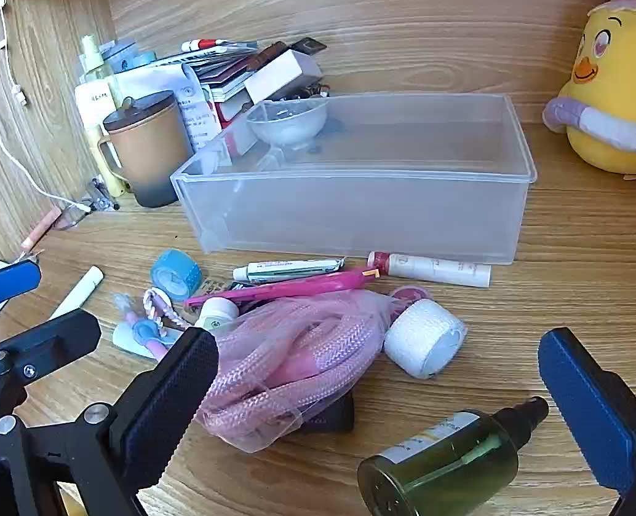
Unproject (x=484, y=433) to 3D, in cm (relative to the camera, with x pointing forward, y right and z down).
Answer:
(11.1, 5.4, 6.2)

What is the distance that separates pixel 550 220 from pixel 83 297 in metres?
0.411

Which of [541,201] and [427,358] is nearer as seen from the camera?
[427,358]

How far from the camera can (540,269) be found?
228 mm

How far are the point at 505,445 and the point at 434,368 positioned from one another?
0.071 metres

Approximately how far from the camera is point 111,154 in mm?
422

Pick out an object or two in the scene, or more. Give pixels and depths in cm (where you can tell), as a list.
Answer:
- clear plastic bin (360, 193)
- green spray bottle (446, 476): 10.1 cm
- mesh bag (293, 353)
- yellow plush chick (628, 89): 20.9 cm

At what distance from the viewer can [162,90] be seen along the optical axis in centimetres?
39.4

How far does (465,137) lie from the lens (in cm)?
33.1

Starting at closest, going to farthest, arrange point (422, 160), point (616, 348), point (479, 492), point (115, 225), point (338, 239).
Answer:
point (479, 492), point (616, 348), point (338, 239), point (422, 160), point (115, 225)

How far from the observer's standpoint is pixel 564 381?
0.080m

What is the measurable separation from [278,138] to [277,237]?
6.58 inches

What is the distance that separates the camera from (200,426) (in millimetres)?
197

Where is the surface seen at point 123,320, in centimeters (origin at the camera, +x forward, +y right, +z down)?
(27.7, -15.8, 5.3)

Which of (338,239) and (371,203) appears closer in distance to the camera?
(371,203)

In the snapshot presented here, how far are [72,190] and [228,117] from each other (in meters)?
0.282

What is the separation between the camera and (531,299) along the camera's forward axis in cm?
21.2

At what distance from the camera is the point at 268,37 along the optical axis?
17.20 inches
